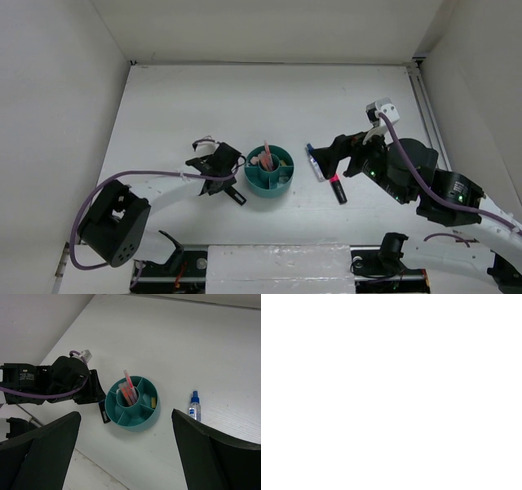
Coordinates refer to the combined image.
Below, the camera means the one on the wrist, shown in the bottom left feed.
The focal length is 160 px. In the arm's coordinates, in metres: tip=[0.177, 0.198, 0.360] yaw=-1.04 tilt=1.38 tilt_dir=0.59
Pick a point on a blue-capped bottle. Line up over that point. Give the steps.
Blue-capped bottle: pixel (195, 408)
Where the gripper would land: (165, 457)
Offset right in the picture ≈ 0.097 m
Offset up in the picture ≈ 0.117 m
Picture right, in the arm's axes = (cos(yaw), sin(yaw)) = (cos(-1.04), sin(-1.04)) = (0.506, -0.862)
Picture up, in the arm's axes = (-sin(yaw), cos(yaw)) = (0.862, 0.506)
Move = offset right × picture right + offset up × picture up = 0.097 × (0.506, -0.862) + 0.117 × (0.862, 0.506) = (0.150, -0.024) m
Target = tip + move = (0.177, 0.198) + (0.150, -0.024) = (0.327, 0.174) m
Distance to move = √(0.150² + (-0.024)²) = 0.152 m
Lined up to begin with (within 0.02 m)? 0.152 ≥ 0.02, so no
